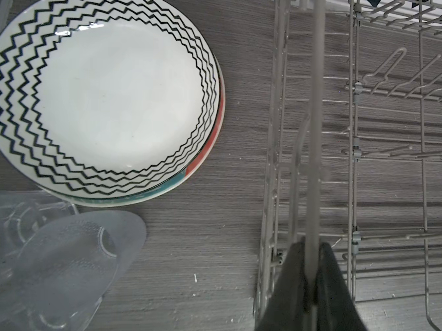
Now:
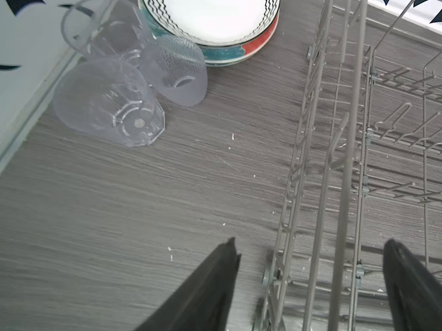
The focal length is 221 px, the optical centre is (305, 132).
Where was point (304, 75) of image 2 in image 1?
[276, 160]
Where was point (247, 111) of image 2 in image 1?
[208, 237]
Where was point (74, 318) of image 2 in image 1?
out of view
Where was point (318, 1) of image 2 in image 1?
[280, 33]
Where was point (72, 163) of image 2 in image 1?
out of view
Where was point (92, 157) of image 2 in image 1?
out of view
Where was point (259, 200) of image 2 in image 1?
out of view
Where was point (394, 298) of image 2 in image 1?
on the gripper
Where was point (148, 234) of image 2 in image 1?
out of view
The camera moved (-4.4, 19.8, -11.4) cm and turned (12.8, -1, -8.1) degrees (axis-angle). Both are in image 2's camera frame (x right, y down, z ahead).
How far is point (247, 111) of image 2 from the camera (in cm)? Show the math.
Match in image 1: (208, 237)
Lens distortion: small, but non-square pixels can throw off triangulation
Depth: about 36.3 cm
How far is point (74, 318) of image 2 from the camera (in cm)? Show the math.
Match in image 1: out of view, so can't triangulate
Depth: about 24.2 cm
